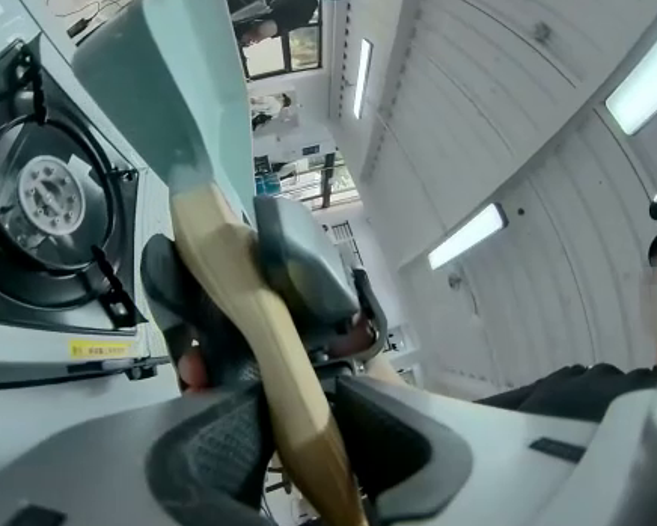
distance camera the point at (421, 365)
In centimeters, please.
It's roughly 356.9 centimeters from the lens.

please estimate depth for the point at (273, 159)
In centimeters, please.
Around 456.8 centimeters.

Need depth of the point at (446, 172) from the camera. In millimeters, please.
It's about 2302 millimeters away.

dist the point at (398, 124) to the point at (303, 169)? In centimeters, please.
225.4 centimeters

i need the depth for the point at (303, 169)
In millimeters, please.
Its depth is about 4523 millimeters.

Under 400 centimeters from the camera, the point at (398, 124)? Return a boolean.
True

